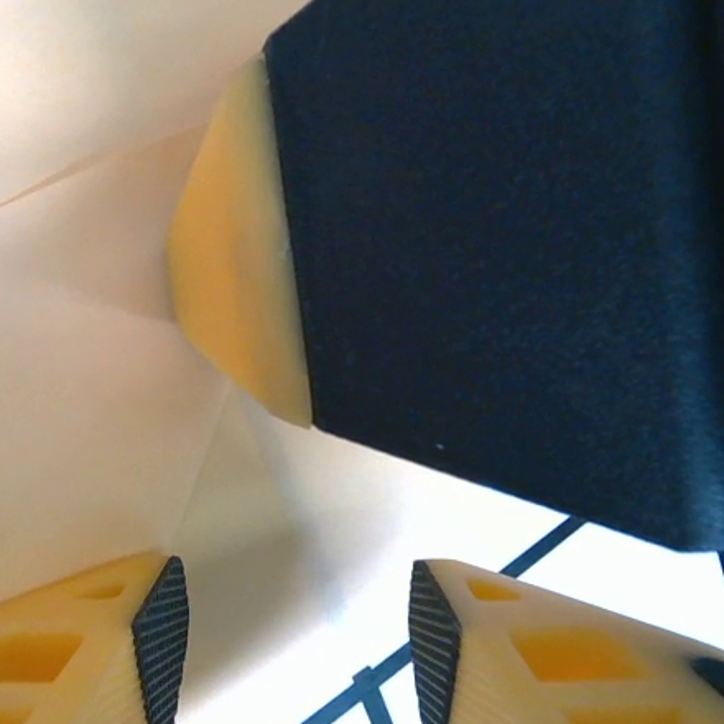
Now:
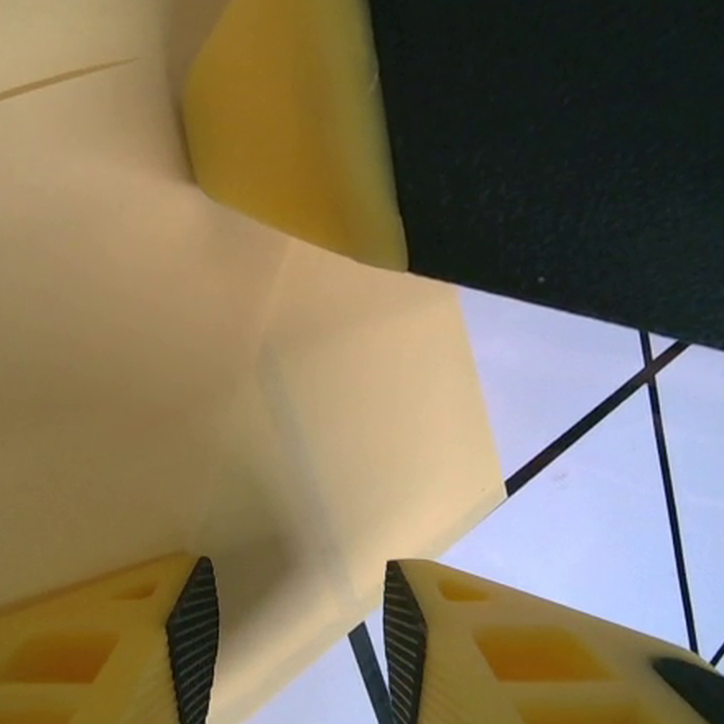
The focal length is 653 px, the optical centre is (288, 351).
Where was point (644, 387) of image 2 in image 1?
hidden
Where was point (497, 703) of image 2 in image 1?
on the gripper
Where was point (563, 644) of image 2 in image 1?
on the gripper
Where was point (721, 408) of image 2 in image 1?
out of view
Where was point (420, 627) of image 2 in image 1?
on the gripper
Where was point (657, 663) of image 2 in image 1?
on the gripper
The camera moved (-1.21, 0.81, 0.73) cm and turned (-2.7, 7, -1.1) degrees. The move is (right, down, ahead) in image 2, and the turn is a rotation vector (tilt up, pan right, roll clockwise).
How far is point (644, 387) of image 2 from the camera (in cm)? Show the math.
Match in image 1: hidden, so can't triangulate
Estimated depth: about 15.8 cm
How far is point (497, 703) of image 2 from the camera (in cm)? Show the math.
Match in image 1: it moves with the camera, so can't triangulate
Estimated depth: about 5.7 cm
